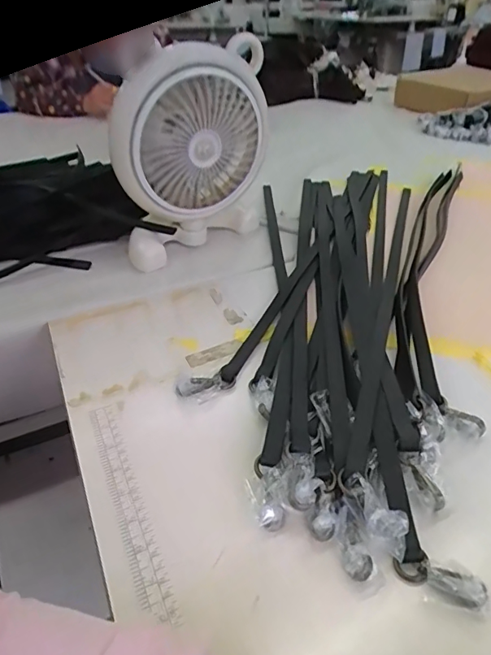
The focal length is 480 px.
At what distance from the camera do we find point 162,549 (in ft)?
1.128

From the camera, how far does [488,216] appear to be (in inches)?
32.37

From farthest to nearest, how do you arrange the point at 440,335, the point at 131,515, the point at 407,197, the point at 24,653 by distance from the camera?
the point at 407,197, the point at 440,335, the point at 131,515, the point at 24,653

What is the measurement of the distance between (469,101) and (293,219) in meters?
0.906

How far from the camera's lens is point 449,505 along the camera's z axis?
36.5 cm

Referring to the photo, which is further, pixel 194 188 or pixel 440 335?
pixel 194 188

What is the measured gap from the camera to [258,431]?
412 mm

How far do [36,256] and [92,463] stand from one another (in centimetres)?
40.5

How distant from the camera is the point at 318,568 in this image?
33.0 cm

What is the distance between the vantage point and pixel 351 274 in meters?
0.619

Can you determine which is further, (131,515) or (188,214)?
(188,214)

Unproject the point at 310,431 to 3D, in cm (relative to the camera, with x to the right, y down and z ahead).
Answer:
(5.5, 8.9, 40.9)

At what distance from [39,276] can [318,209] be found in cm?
45.8

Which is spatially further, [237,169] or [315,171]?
[315,171]

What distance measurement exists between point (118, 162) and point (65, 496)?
470mm

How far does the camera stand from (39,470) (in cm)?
72.2

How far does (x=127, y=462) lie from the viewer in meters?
0.406

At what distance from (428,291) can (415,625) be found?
1.233ft

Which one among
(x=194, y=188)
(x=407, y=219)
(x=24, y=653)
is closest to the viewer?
(x=24, y=653)

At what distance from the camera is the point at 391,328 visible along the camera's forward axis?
516 millimetres

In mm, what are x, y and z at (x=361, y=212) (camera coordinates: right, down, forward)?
(196, -194, 816)

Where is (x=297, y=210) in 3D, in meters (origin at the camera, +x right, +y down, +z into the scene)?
(0.090, -0.204, 0.843)

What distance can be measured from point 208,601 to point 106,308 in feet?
1.233
